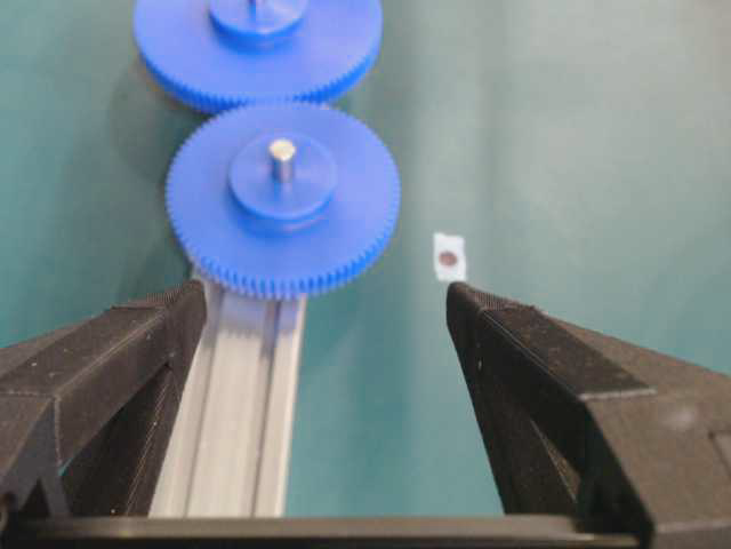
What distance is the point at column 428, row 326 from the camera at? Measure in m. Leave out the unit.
0.402

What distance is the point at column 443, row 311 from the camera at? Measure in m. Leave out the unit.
0.408

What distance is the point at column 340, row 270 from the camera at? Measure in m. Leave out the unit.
0.360

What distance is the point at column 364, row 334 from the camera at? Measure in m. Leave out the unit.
0.397

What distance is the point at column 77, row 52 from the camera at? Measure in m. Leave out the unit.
0.508

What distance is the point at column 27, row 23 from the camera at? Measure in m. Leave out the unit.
0.524

